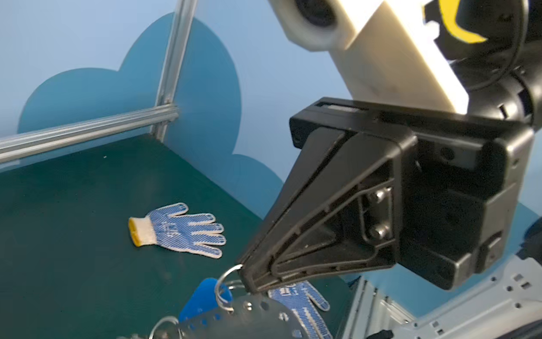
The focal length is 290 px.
Query: Check whether the distance from the camera to pixel (494, 166) is below 20 cm. Reply YES or NO.
Result: YES
Query: Need the farther of pixel (345, 199) and pixel (0, 124) from the camera.
Result: Pixel (0, 124)
Query: I need to know if pixel (263, 327) is closer than 8.1 cm to the camera. Reply YES or NO.
Result: NO
Query: Nearer to camera: pixel (491, 228), or pixel (146, 199)?
Result: Pixel (491, 228)
